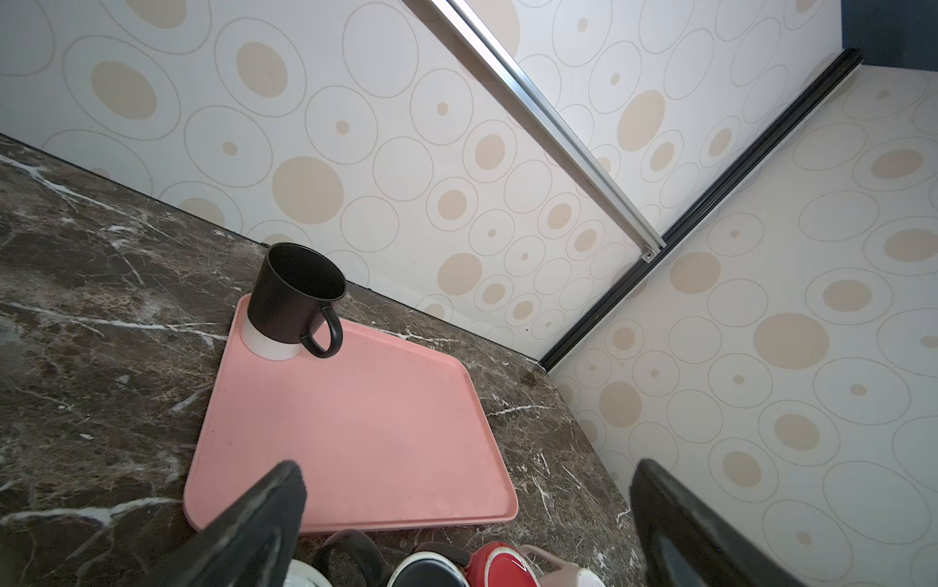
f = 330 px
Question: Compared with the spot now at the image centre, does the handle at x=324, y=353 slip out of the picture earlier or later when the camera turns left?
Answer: Later

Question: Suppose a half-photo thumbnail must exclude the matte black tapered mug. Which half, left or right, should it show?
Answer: Right

